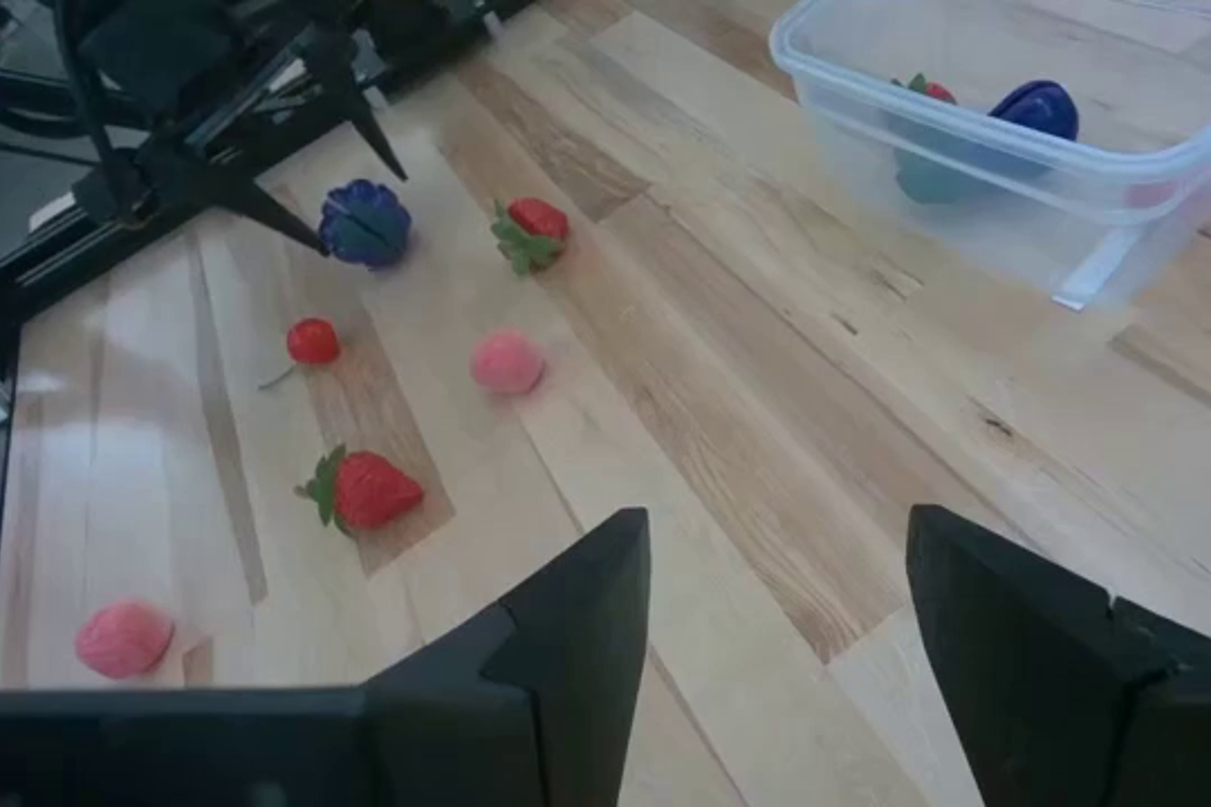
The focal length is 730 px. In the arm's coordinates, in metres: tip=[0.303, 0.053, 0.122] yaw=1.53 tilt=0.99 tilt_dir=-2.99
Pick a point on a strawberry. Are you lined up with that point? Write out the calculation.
Strawberry: at (362, 492)
Going straight down, the gripper lands at: (874, 722)
Gap right in the image ≈ -0.199 m
Gap up in the image ≈ 0.098 m
Image right, in the arm's axes = (cos(yaw), sin(yaw)) = (cos(1.53), sin(1.53)) = (0.041, 0.999)
Image up, in the arm's axes = (-sin(yaw), cos(yaw)) = (-0.999, 0.041)
Move = gap right × image right + gap up × image up = -0.199 × (0.041, 0.999) + 0.098 × (-0.999, 0.041) = (-0.106, -0.195) m
Goal = tip + move = (0.303, 0.053) + (-0.106, -0.195) = (0.197, -0.142) m
Distance to move = √((-0.106)² + (-0.195)²) = 0.222 m
Lined up (within 0.02 m)? 0.222 ≥ 0.02, so no
